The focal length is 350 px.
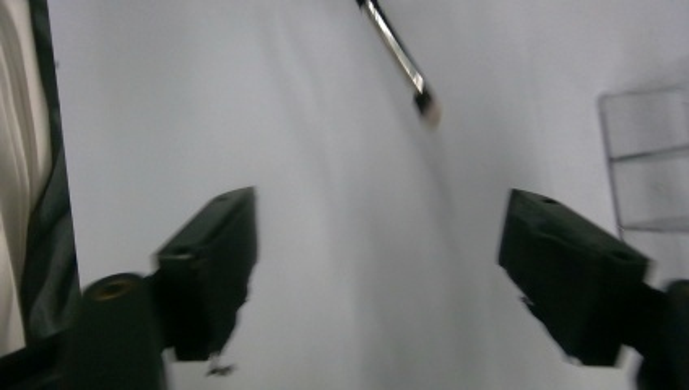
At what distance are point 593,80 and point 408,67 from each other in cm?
11.7

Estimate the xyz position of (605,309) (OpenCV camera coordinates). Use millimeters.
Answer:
(49, 22, 66)

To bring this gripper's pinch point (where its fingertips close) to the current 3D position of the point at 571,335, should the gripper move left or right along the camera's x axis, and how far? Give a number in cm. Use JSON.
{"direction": "right", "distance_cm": 3.8}

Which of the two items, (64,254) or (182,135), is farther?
(64,254)

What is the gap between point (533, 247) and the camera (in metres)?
0.083

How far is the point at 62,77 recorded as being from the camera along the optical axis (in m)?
0.202

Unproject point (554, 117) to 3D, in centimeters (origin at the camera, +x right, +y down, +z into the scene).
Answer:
(13.0, -4.7, 21.6)

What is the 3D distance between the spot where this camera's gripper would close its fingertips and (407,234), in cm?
10.0

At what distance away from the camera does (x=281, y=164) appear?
20.6 cm

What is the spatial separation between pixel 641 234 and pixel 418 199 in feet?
0.446

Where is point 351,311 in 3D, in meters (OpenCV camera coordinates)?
(0.005, 0.067, 0.203)

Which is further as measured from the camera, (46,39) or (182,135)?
(46,39)

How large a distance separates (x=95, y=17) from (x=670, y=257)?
369 mm

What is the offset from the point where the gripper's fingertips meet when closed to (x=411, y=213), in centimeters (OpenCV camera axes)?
(3.1, 0.5, 9.6)

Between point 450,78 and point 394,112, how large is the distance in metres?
0.041

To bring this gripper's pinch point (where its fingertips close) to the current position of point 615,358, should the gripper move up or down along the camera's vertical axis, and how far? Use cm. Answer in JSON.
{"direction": "down", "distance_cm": 2.6}

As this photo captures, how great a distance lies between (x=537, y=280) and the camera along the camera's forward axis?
8.2 centimetres

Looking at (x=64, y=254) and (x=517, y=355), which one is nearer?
(x=517, y=355)

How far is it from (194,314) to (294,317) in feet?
0.464

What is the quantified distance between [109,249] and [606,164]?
299 mm

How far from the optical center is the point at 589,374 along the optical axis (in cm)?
20.9

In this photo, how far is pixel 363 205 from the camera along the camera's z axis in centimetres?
20.7

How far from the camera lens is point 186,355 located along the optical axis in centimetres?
7.1

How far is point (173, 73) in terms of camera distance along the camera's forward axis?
0.672 ft

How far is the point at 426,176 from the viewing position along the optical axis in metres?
0.210
